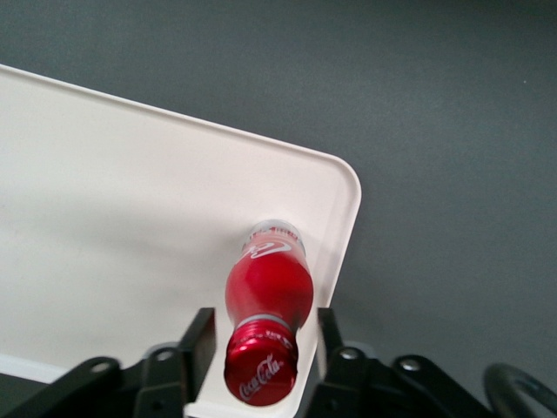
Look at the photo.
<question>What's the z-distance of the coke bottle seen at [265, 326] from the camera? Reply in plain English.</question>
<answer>13.6 cm.</answer>
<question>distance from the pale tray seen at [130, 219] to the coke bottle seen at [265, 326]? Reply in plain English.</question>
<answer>Roughly 20.2 cm.</answer>
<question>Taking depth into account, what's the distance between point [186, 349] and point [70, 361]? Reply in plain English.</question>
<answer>Straight line: 26.3 cm.</answer>
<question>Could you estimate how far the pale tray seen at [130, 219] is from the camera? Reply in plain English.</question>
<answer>29.0 cm or so.</answer>
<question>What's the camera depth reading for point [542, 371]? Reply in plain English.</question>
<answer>31.9 cm or so.</answer>
